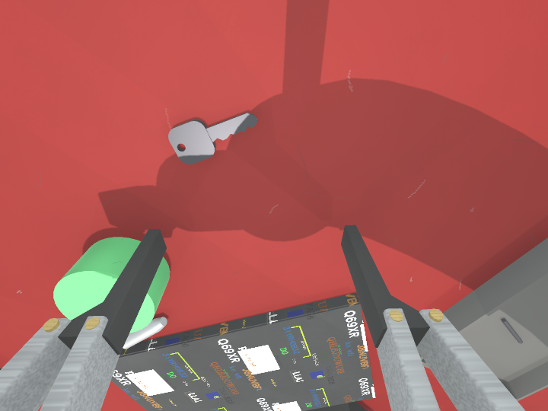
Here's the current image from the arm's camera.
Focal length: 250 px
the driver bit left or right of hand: right
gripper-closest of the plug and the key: the key
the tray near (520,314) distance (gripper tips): 9 inches
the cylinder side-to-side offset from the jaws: left: 3 inches
